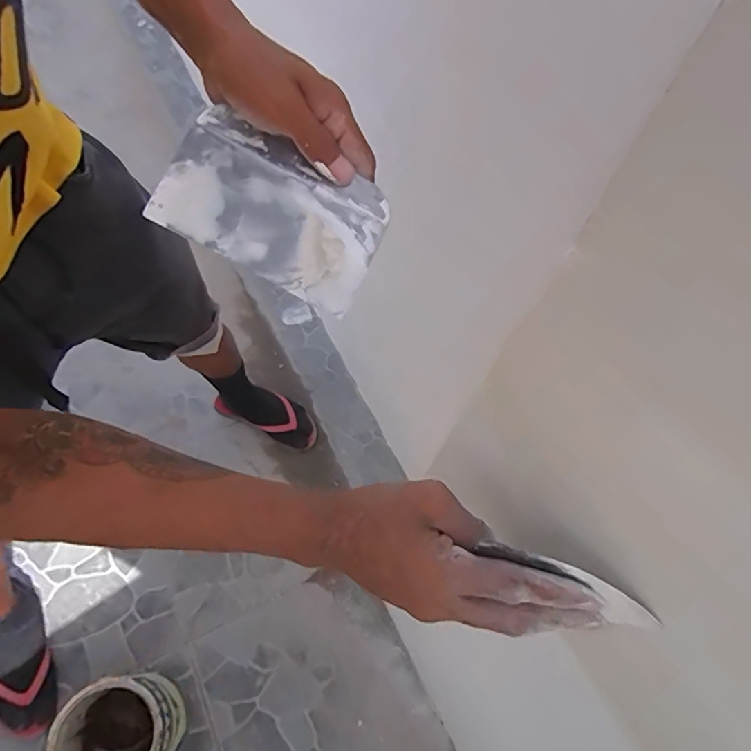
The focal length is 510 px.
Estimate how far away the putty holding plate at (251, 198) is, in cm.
33.2
